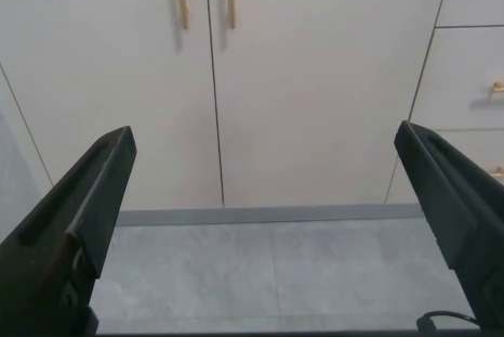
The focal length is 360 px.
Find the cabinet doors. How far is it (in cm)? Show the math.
Position in the image: (317, 61)
Edges: (216, 79), (416, 79)
Size in the image = 416 - 216 = 200 px
Actual size ≈ 39.6 cm
Distance = focal length · actual size / size in the image = 360 · 39.6 / 200 = 71.3 cm
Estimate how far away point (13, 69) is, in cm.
68.1
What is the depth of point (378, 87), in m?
0.71
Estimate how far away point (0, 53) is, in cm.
66.2
